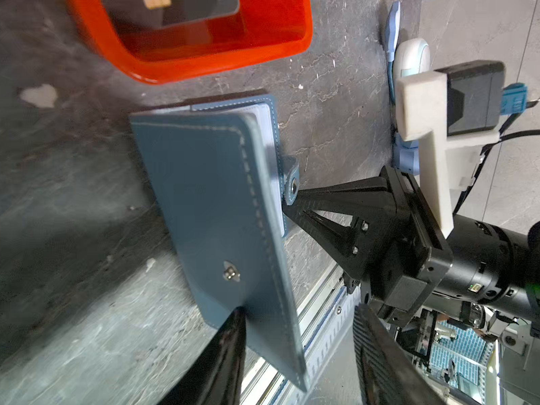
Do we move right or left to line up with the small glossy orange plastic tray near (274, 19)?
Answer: left
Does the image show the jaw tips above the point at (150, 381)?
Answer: yes
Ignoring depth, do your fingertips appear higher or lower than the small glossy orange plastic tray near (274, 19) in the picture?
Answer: lower
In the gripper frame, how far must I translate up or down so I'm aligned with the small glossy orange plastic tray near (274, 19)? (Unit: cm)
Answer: 11.0 up
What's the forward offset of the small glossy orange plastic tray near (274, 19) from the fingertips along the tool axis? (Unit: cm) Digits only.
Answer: 8.3
